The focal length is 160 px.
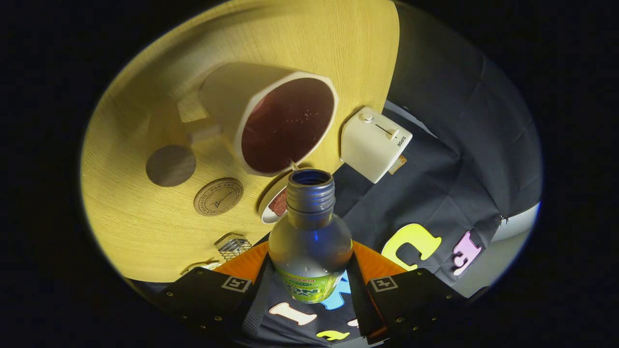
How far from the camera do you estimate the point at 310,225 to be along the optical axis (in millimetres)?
90

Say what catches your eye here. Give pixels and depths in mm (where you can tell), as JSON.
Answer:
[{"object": "clear plastic bottle", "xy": [309, 232]}, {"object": "round engraved coaster", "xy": [218, 196], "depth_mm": 228}, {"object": "pale wood-grain table", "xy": [145, 232]}]

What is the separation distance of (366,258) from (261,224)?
0.385 meters

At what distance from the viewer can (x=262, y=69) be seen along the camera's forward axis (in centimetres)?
7.1

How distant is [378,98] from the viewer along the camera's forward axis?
0.447m

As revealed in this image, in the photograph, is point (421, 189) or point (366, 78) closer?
point (366, 78)

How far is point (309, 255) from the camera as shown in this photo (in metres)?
0.089

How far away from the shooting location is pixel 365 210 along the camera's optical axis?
66.0cm

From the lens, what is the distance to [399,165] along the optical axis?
412 mm

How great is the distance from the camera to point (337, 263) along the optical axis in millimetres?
94

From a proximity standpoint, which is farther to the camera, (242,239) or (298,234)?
(242,239)

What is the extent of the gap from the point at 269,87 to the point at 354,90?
34.0 centimetres

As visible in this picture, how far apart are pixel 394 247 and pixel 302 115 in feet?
2.416

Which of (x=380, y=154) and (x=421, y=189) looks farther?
(x=421, y=189)

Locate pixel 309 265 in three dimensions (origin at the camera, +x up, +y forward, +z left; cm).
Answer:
(-6.2, 8.8, 0.3)

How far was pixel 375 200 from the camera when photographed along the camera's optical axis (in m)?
0.665

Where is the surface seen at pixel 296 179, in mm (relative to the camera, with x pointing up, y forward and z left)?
(1, 94, 10)

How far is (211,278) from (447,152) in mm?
1075
